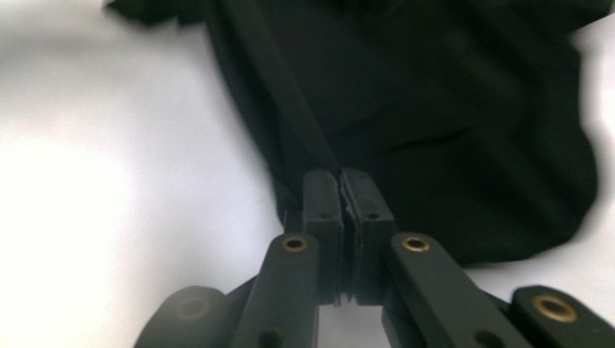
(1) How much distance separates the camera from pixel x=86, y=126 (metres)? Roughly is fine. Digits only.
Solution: 0.16
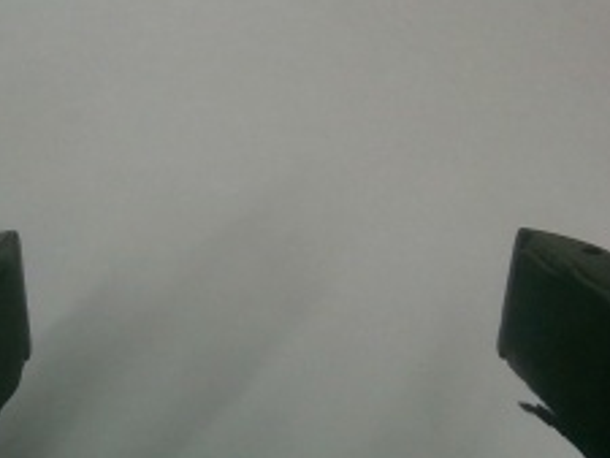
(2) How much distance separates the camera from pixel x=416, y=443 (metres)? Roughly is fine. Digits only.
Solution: 0.14
